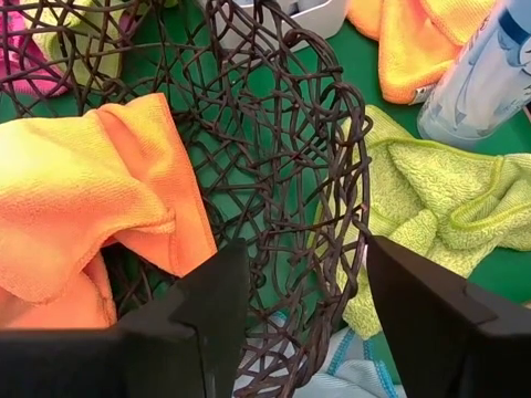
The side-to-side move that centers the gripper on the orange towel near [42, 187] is twelve centimetres to the left.
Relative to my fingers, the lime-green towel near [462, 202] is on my right.
